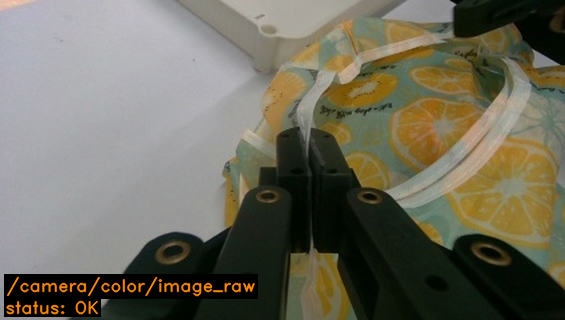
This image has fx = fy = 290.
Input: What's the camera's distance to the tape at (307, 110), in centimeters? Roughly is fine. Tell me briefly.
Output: That's 14 centimetres.
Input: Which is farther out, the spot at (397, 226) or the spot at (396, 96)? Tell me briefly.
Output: The spot at (396, 96), by depth.
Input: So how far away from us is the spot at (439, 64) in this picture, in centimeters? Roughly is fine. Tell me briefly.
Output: It's 20 centimetres away.
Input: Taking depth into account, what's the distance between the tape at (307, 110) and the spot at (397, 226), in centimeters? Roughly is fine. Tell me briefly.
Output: They're about 8 centimetres apart.
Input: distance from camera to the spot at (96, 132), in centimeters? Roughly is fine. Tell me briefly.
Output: The camera is 19 centimetres from the spot at (96, 132).
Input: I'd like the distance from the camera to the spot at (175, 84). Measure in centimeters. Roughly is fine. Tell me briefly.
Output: That's 22 centimetres.
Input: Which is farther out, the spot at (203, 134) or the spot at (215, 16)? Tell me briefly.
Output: That would be the spot at (215, 16).
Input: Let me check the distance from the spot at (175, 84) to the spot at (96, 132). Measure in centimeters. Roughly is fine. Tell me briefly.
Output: approx 7 centimetres
